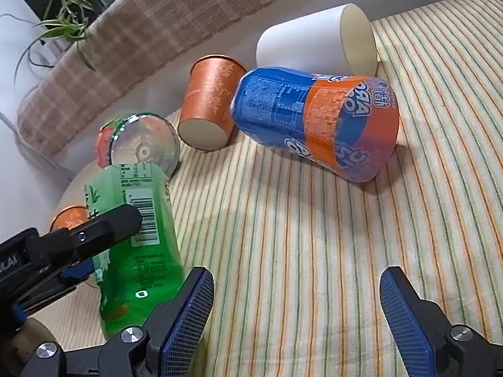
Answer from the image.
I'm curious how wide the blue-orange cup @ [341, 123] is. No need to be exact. 2 inches
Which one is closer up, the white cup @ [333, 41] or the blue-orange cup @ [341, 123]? the blue-orange cup
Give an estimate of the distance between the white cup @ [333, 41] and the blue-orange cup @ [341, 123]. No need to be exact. 4 inches
